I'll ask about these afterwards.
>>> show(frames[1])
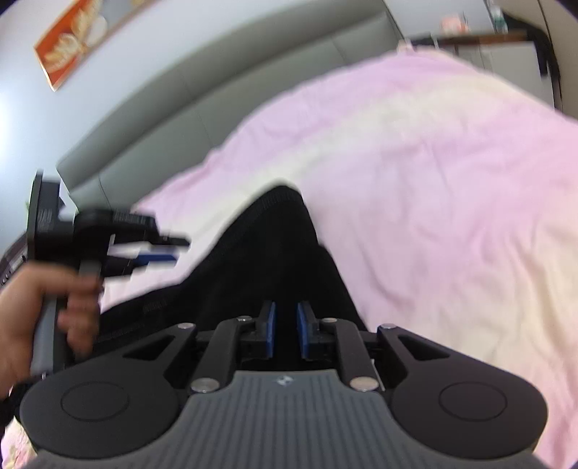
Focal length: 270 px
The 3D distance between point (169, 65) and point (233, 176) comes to 0.770 meters.
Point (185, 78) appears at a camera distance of 0.928 meters.
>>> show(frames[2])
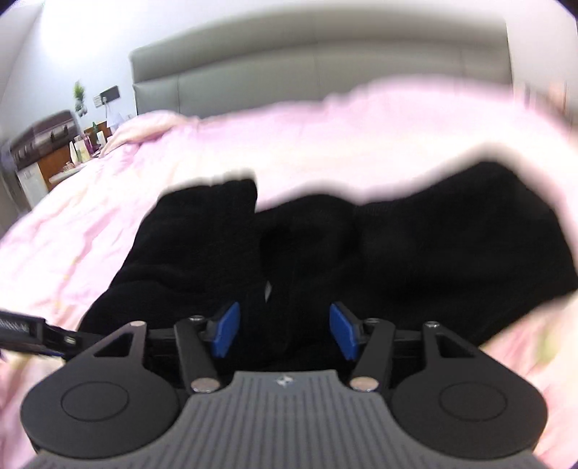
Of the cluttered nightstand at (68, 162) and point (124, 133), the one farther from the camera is the cluttered nightstand at (68, 162).
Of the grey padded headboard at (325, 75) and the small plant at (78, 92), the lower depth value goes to the grey padded headboard.
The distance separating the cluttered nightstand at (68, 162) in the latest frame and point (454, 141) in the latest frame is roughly 2.001 meters.
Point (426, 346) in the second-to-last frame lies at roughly 0.071 meters from the camera.
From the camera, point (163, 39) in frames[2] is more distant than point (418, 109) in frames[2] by 0.381 meters.
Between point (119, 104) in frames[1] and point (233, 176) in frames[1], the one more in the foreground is point (233, 176) in frames[1].
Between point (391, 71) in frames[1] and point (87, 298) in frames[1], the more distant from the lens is point (391, 71) in frames[1].
